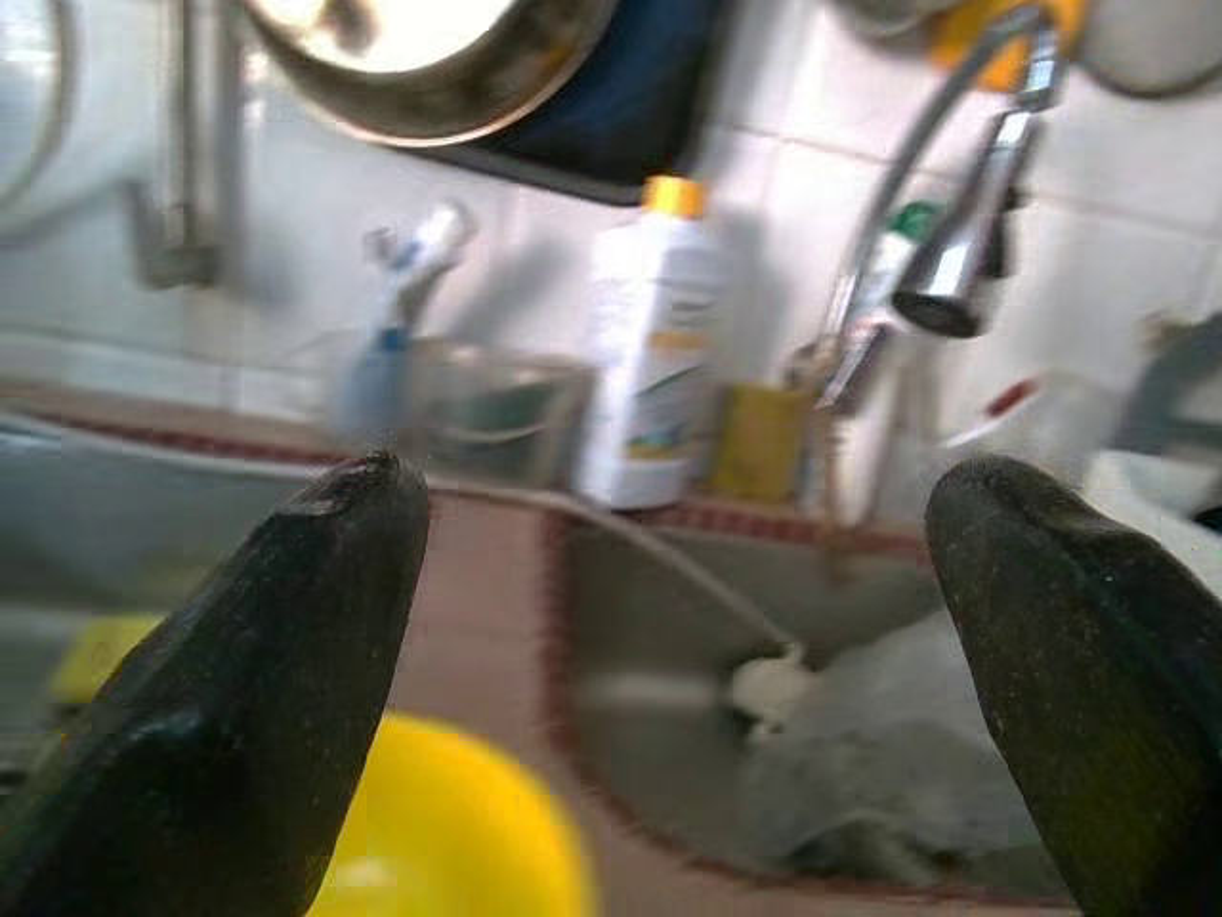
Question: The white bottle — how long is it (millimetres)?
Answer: Roughly 229 millimetres

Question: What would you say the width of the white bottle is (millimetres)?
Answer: Roughly 83 millimetres

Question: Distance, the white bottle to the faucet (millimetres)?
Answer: Roughly 203 millimetres

